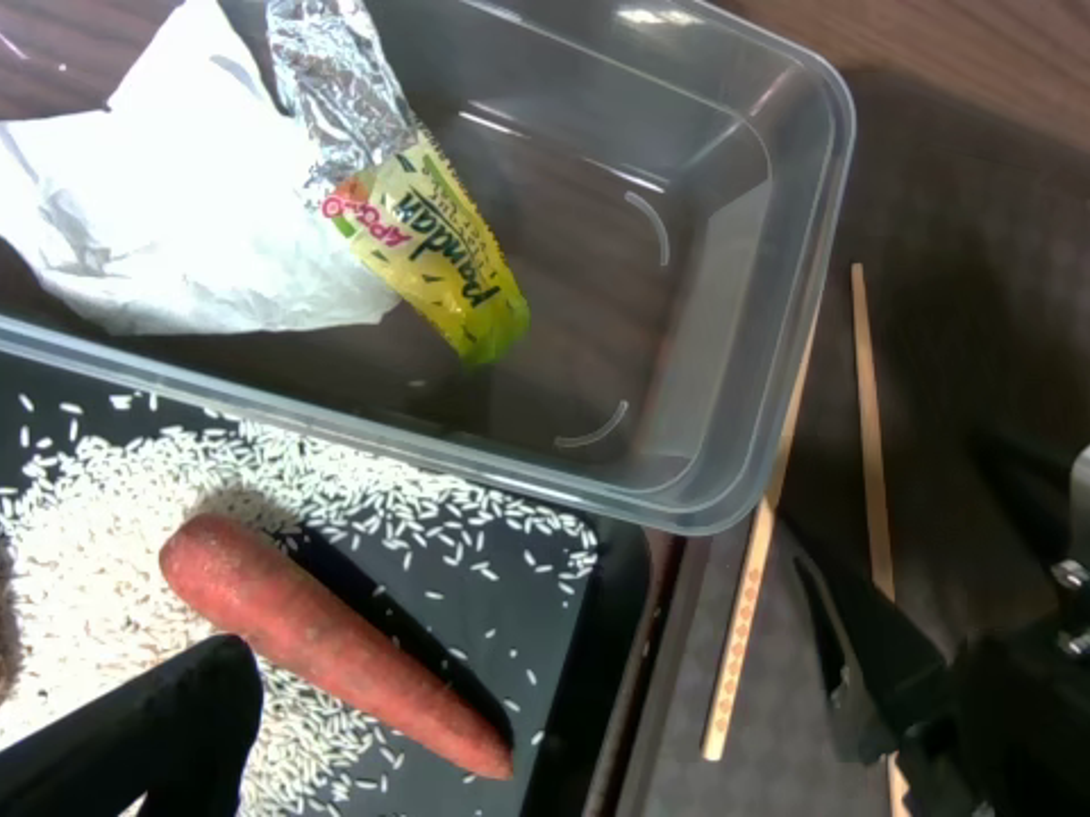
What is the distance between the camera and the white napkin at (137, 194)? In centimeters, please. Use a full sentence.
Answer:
Along the camera's viewing axis, the white napkin at (137, 194) is 23.2 cm out.
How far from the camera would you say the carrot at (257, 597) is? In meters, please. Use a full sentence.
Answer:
Seen from the camera, the carrot at (257, 597) lies at a depth of 0.221 m.
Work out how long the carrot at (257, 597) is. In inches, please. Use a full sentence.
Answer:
Measured end to end, the carrot at (257, 597) is approximately 5.1 in.
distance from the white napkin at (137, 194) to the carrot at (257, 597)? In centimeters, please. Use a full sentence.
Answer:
The vector from the white napkin at (137, 194) to the carrot at (257, 597) has a length of 13.3 cm.
